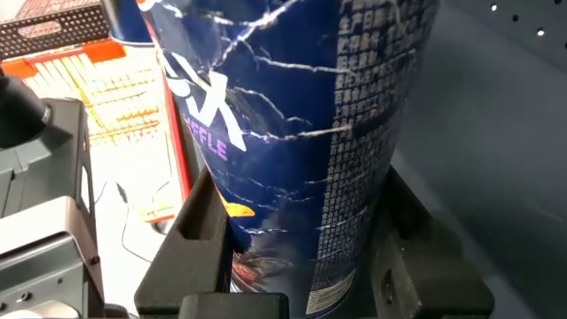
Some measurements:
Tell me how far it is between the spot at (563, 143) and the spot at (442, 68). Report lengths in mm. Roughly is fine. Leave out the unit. 108
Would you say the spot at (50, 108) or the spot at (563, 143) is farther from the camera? spot at (50, 108)
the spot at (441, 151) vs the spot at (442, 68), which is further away spot at (442, 68)
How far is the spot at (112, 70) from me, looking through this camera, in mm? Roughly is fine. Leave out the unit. 667
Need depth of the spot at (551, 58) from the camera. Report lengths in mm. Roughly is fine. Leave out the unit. 265
